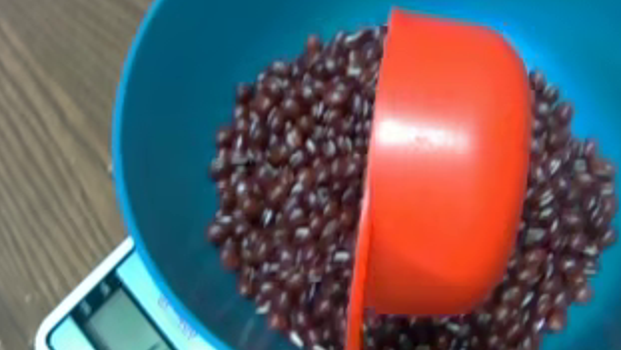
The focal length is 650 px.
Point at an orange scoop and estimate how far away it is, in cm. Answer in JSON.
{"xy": [448, 155], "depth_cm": 12.6}
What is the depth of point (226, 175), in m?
0.209
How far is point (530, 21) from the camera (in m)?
0.226
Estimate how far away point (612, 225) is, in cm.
20.8
